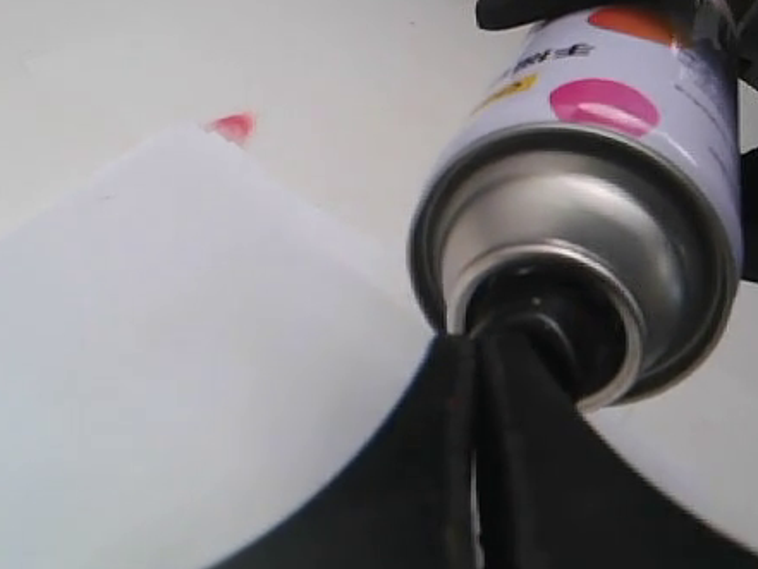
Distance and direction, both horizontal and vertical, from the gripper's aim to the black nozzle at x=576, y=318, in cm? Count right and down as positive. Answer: (+1.3, -1.3)
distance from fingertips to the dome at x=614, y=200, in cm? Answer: 3.9
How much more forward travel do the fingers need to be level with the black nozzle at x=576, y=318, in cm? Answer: 0.9
